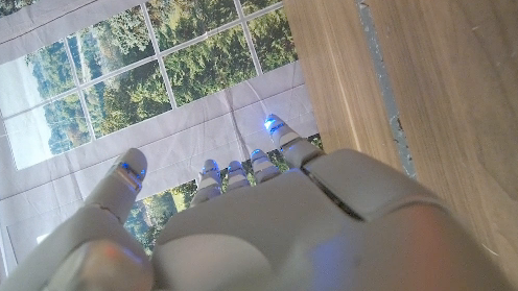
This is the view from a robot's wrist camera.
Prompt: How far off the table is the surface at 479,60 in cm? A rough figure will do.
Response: Roughly 0cm

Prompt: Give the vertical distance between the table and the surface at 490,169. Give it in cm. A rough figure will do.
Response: Roughly 0cm

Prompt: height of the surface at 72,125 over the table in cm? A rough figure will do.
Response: Roughly 52cm

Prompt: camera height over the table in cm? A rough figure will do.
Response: Roughly 14cm

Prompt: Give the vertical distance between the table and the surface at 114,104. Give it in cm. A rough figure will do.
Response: Roughly 41cm

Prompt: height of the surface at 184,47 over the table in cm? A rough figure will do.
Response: Roughly 22cm

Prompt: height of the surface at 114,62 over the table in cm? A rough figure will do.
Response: Roughly 39cm

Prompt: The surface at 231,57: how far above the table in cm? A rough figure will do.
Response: Roughly 13cm

